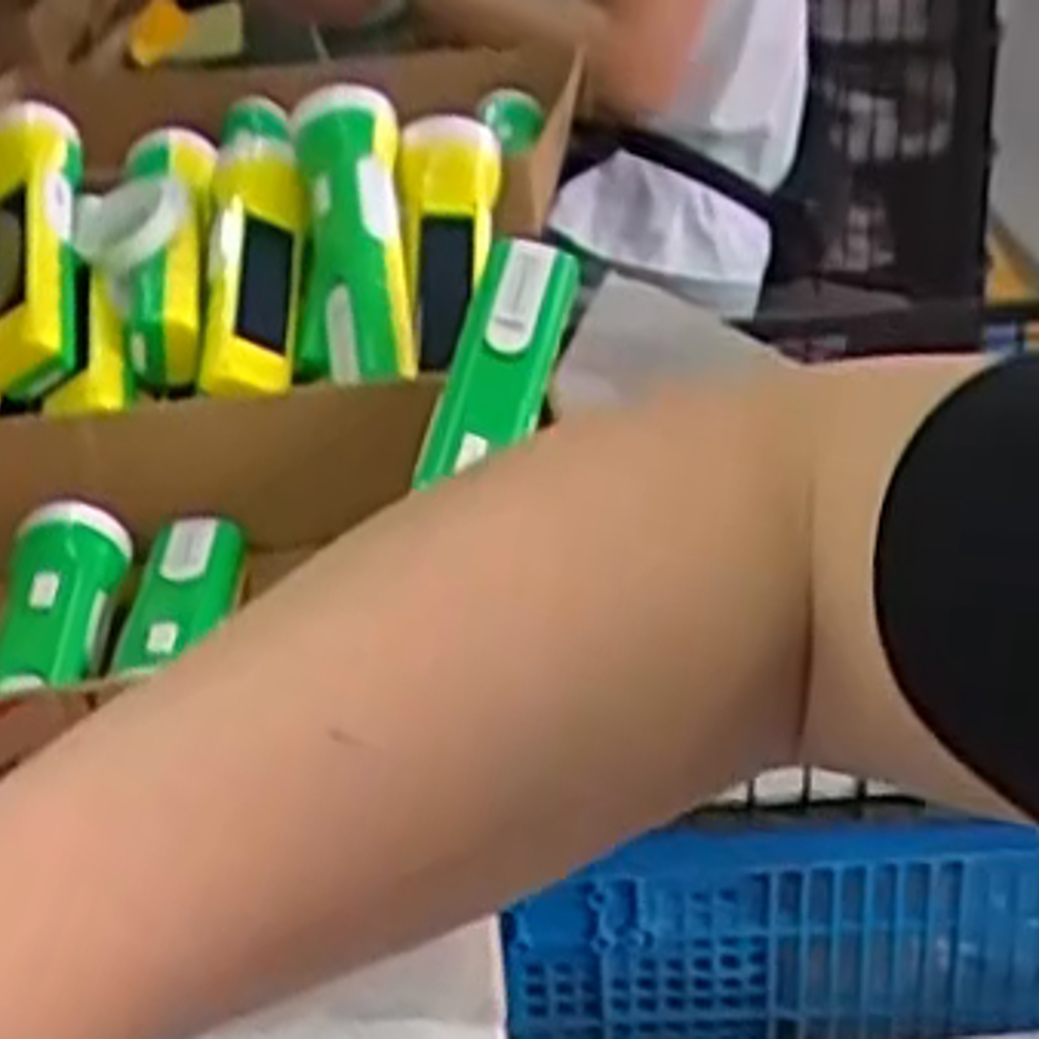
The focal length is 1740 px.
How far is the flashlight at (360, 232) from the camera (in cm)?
81.7
